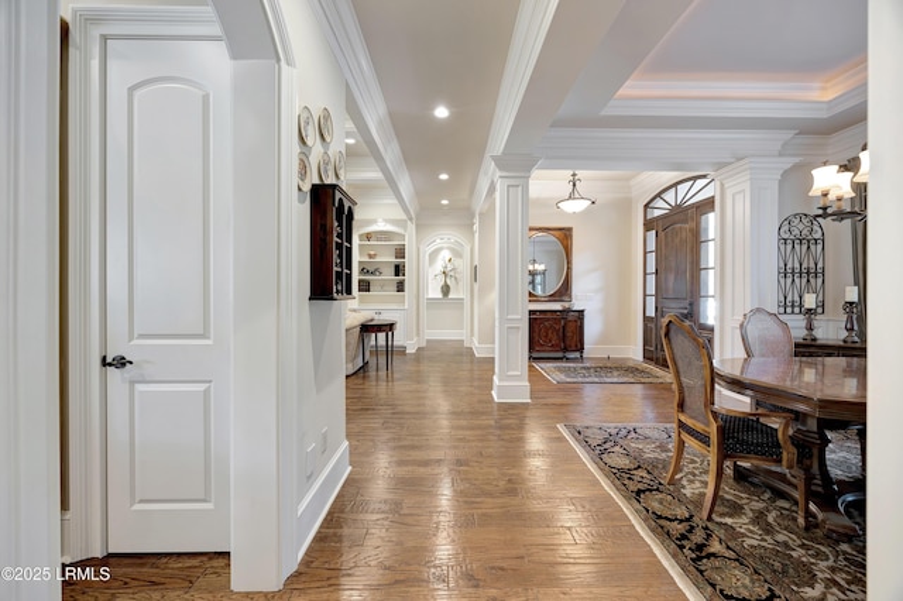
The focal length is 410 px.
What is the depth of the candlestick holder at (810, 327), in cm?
401.2
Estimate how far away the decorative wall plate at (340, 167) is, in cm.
249.6
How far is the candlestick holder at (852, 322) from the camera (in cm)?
374.2
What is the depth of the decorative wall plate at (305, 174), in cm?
187.3
